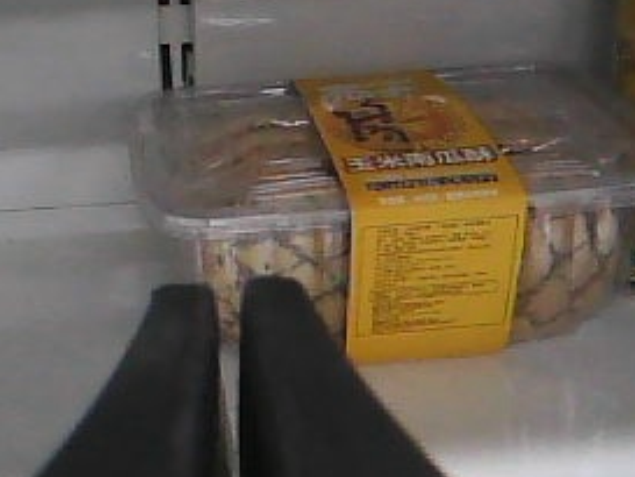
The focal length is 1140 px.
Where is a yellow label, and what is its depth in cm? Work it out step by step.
Position in the image: (436, 196)
Edge pixels: (351, 224), (525, 190)
Apparent size = √((525 − 351)² + (224 − 190)²) = 177 px
Actual size ≈ 7.3 cm
Depth = focal length × actual size / apparent size = 1140 × 7.3 / 177 = 47.0 cm
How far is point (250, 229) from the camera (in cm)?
47.0
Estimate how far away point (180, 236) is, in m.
0.48
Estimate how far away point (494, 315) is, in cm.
49.6
